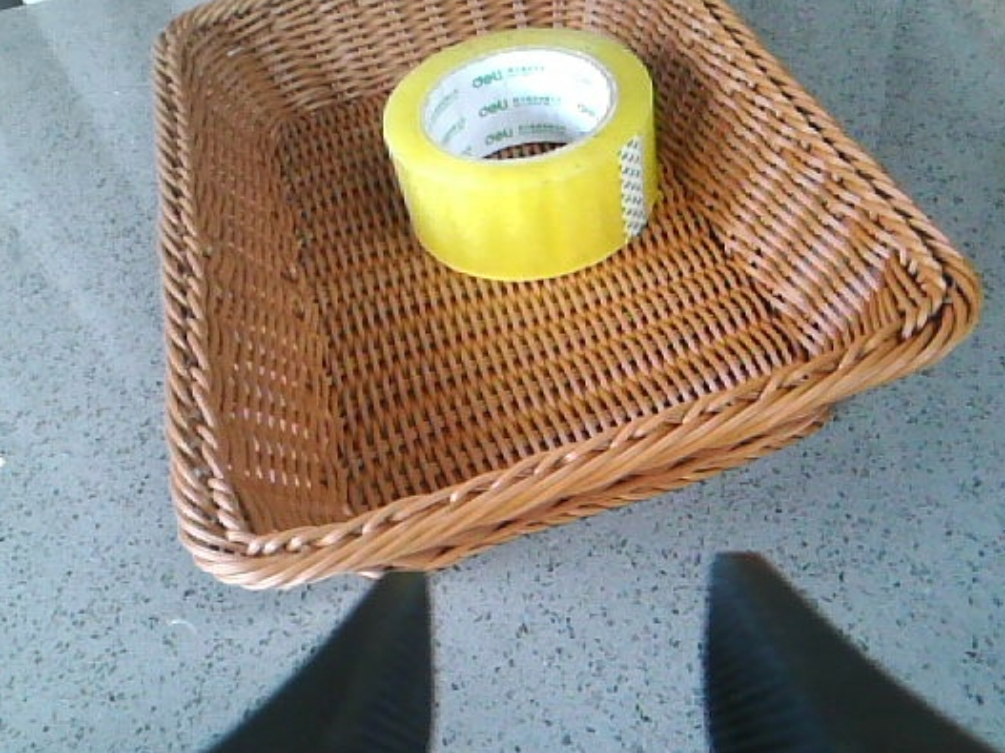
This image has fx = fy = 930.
Query: How broad is the yellow tape at <538, 216>, in centimetres? A rough figure will do. Use a full sentence.
Result: A gripper closing on the yellow tape at <538, 216> needs an opening of about 10 cm.
Query: From this vantage point, how far off is the yellow tape at <538, 216>, in centimetres? A rough figure will do. Use a full sentence.
Result: Seen from the camera, the yellow tape at <538, 216> lies at a depth of 36 cm.
Query: If you stretched a string from the yellow tape at <538, 216> straight to the brown wicker basket at <382, 410>, how long would it be, in centimetres? A rough figure will do. Use a full sentence.
Result: The segment joining the yellow tape at <538, 216> and the brown wicker basket at <382, 410> has a length of 9 cm.
